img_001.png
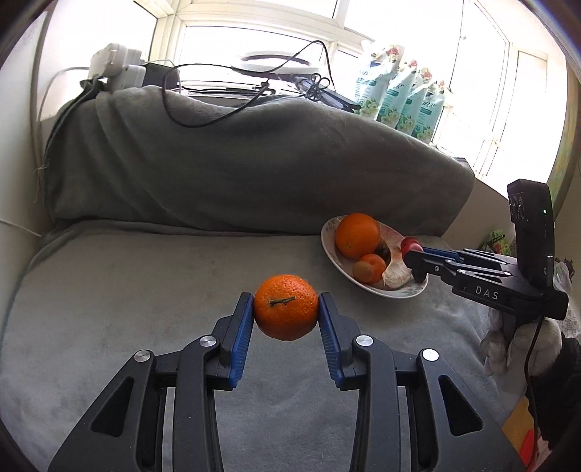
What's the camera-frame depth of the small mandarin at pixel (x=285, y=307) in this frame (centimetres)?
10
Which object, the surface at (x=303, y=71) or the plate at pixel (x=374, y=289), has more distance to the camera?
surface at (x=303, y=71)
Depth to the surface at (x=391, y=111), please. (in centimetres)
43
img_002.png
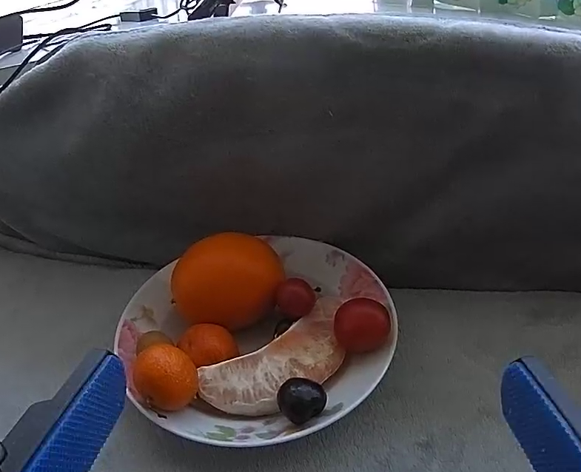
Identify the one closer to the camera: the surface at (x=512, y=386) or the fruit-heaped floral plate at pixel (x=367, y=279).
surface at (x=512, y=386)
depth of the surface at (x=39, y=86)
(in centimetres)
29
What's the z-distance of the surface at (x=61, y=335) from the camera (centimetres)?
32
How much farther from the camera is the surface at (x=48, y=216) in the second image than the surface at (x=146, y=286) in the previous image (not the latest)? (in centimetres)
16
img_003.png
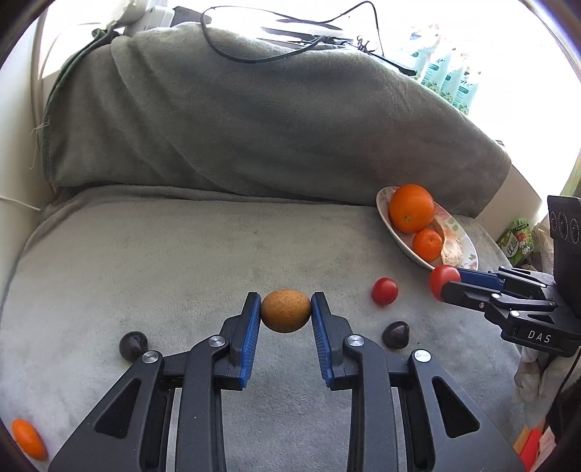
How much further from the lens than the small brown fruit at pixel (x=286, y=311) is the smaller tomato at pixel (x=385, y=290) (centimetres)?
8
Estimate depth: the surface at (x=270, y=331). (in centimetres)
16
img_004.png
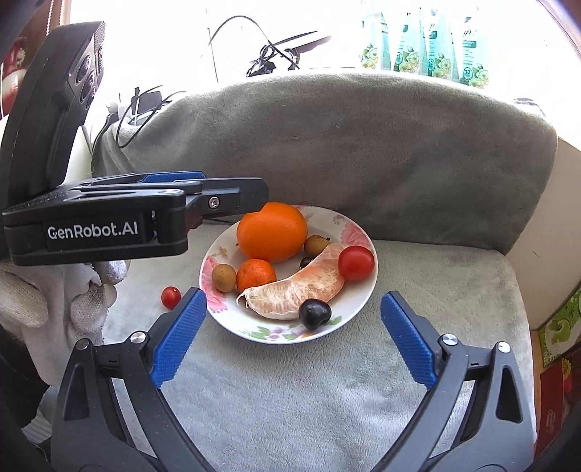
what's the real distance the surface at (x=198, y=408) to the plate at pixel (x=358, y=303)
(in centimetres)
17
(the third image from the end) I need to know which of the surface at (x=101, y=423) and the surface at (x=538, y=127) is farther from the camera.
surface at (x=538, y=127)
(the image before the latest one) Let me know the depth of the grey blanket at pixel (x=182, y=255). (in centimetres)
19
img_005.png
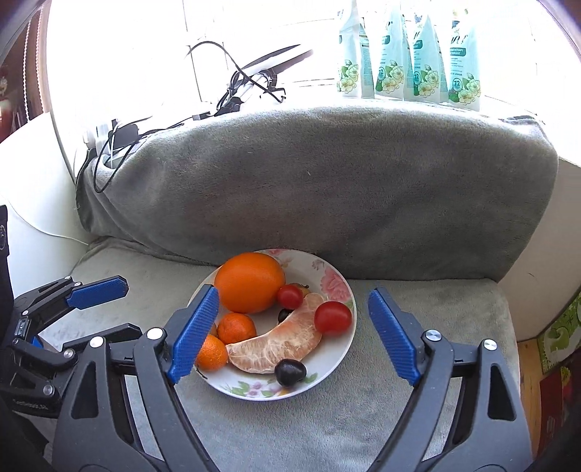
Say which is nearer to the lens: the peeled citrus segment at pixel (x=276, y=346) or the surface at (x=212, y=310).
surface at (x=212, y=310)
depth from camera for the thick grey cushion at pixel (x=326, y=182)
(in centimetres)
19
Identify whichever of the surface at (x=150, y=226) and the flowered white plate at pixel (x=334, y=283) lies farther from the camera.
surface at (x=150, y=226)
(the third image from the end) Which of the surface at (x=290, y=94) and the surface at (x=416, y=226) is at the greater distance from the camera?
surface at (x=416, y=226)
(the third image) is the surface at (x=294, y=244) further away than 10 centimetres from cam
Yep
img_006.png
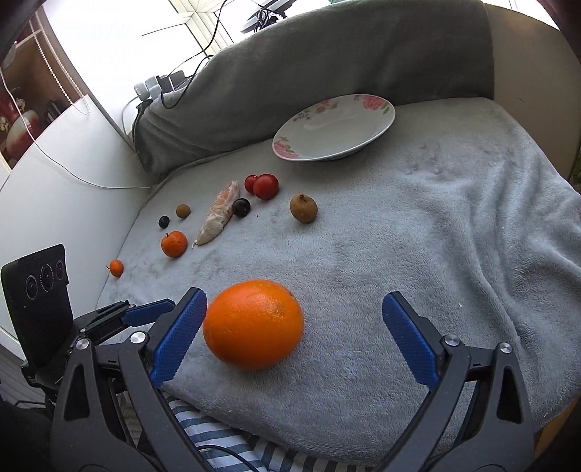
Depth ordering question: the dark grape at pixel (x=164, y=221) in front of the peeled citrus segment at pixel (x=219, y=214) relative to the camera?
Nope
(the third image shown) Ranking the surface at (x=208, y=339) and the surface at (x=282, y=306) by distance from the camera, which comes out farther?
surface at (x=282, y=306)
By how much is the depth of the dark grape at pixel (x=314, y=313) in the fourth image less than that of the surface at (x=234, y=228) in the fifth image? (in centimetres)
10
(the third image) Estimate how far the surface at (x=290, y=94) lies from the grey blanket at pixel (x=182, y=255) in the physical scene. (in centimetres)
18
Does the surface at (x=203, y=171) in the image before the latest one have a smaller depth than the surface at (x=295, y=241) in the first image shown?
Yep
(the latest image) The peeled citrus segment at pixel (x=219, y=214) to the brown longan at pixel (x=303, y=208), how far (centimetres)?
13
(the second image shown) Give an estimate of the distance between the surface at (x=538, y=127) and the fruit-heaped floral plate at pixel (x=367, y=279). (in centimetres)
15
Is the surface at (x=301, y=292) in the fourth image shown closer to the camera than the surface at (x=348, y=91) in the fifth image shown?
Yep
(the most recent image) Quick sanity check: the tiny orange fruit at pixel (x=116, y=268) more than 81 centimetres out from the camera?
Nope
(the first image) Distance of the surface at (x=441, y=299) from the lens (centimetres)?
29
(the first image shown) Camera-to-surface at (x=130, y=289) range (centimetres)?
20
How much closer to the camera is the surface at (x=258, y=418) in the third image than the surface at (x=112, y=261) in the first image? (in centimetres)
11
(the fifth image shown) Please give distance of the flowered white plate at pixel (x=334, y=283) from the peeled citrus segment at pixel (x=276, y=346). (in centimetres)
9
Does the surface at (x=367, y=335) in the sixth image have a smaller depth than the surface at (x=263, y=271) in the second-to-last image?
Yep
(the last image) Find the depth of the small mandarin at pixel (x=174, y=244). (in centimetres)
29
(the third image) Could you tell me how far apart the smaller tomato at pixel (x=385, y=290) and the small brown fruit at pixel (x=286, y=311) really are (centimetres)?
12
